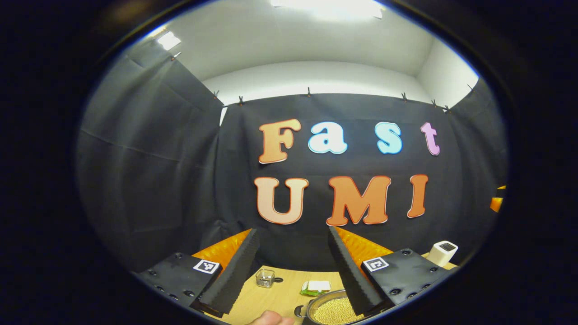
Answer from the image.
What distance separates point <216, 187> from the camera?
~77.0 cm.
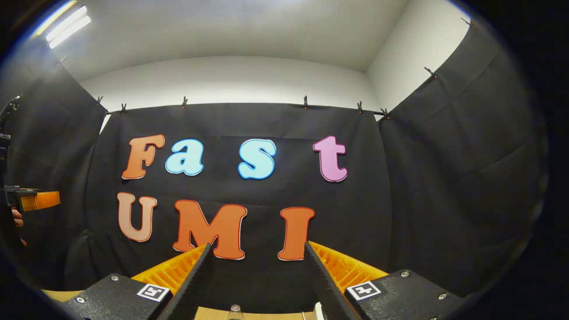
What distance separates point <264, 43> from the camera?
~158.6 cm.
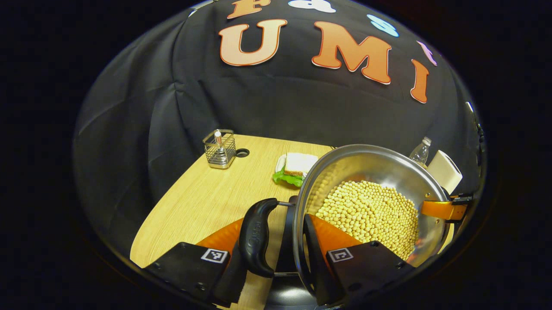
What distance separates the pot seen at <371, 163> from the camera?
~19.5 cm.
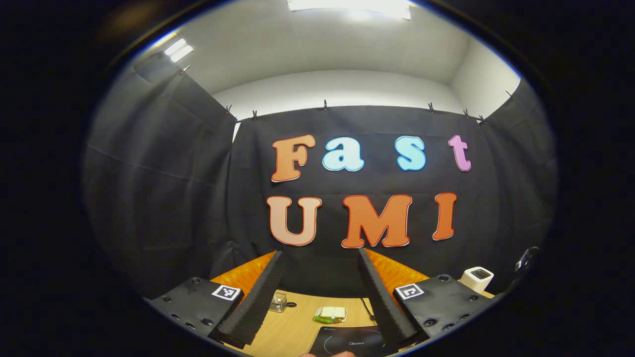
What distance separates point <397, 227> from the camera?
~62.0 cm.
